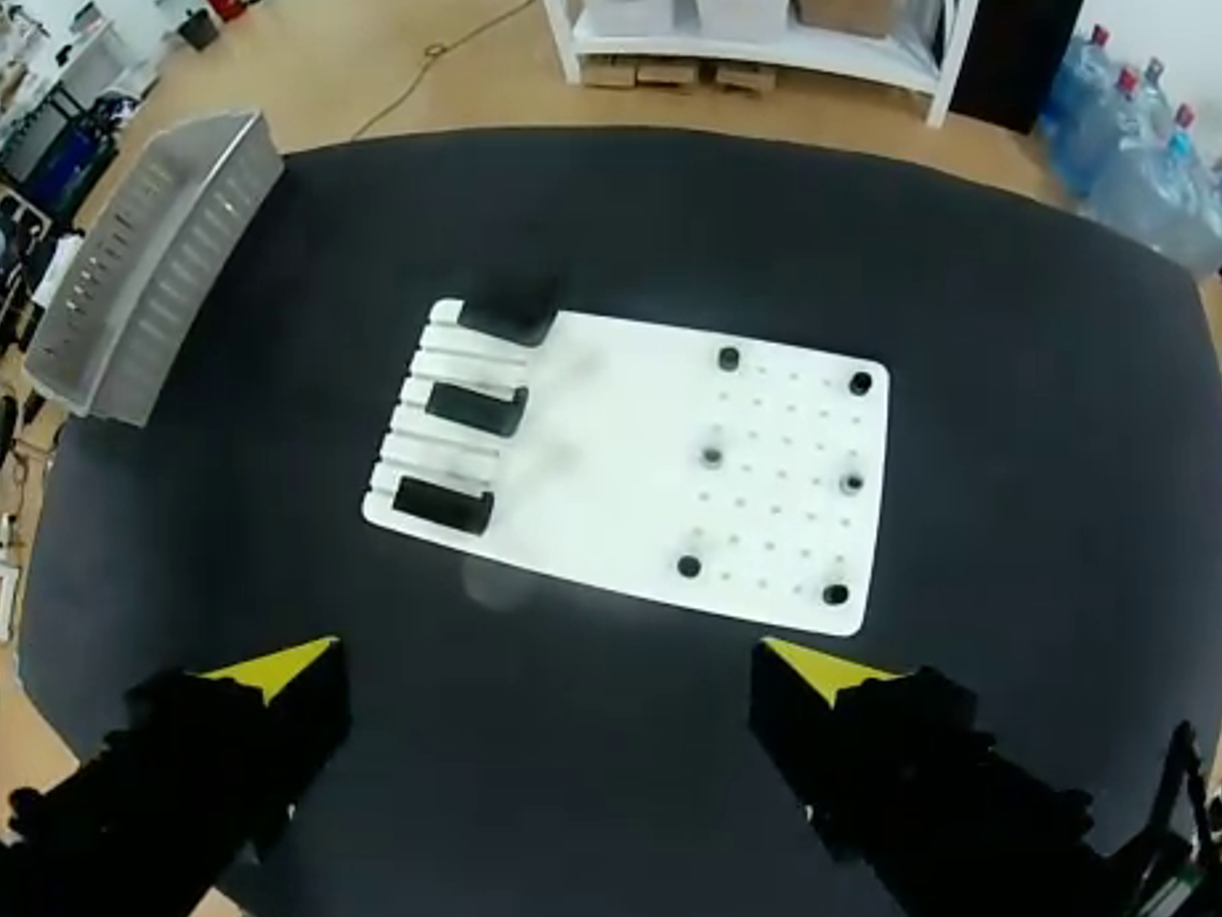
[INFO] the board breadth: 6.2 in
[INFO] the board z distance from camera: 12.2 in
